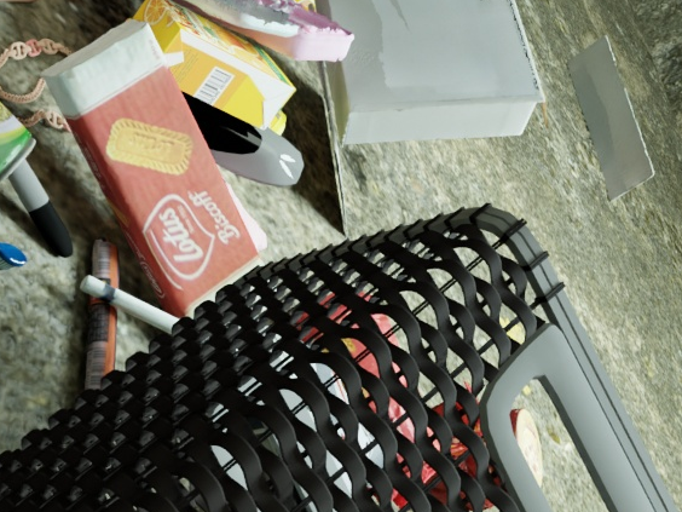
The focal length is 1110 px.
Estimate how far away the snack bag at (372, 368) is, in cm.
88.8
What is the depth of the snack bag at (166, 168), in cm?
74.6
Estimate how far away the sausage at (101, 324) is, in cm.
70.5
